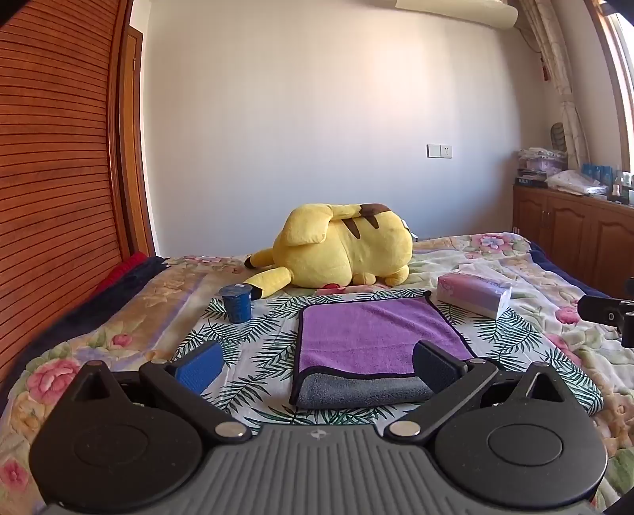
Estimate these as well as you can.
If a laser dot intended for the grey underside fell on the pink-and-white tissue pack, would the dot be off to the right or left of where it should be?
(A) right (B) left
(A) right

With a depth crop keeping only points closer than some threshold, which of the pink-and-white tissue pack or the grey underside could be kept while the other is removed?
(A) the grey underside (B) the pink-and-white tissue pack
(A) the grey underside

From the camera's view, does putting your hand on the left side of the grey underside and pushing move the grey underside toward the pink-and-white tissue pack?
(A) yes (B) no
(A) yes

In the OpenGL convention, where the camera looks down the negative z axis, which object has a z value nearer to zero, the grey underside or the yellow plush toy?
(A) the grey underside (B) the yellow plush toy
(A) the grey underside

